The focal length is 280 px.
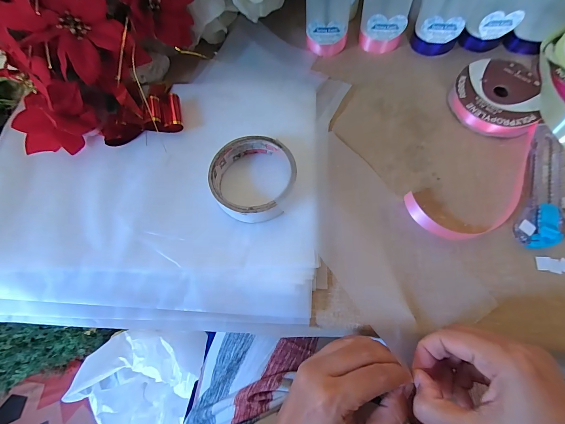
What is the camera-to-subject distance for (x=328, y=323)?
0.248m

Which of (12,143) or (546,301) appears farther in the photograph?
(12,143)

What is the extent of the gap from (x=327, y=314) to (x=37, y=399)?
0.916 meters

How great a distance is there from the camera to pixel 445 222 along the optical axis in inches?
10.90

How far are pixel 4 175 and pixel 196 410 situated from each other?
34.6 centimetres

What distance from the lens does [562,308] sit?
0.241m

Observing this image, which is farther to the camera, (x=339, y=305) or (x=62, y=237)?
(x=62, y=237)

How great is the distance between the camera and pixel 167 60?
0.365 meters

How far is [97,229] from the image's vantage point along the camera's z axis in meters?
0.284

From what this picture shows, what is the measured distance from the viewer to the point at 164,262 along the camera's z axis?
26.8 centimetres

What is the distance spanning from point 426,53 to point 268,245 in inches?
12.83

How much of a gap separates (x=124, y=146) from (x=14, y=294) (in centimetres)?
17.9

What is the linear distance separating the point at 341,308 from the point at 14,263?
1.035 ft

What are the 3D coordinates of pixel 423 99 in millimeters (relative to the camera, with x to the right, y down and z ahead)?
(167, -133, 334)

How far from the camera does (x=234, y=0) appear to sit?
0.324m

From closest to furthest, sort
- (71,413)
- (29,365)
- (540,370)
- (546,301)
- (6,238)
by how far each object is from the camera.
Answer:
1. (540,370)
2. (546,301)
3. (6,238)
4. (29,365)
5. (71,413)

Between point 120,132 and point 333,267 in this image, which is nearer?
point 333,267

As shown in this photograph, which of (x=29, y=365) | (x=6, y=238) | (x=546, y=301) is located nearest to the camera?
(x=546, y=301)

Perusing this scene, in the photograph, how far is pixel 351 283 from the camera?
10.13 inches

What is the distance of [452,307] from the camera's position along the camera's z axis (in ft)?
0.803

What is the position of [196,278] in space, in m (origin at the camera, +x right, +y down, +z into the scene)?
(-0.080, 0.061, 0.260)

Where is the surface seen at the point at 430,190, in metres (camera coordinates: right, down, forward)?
(0.152, -0.022, 0.291)

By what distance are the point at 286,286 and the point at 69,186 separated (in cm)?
25.8
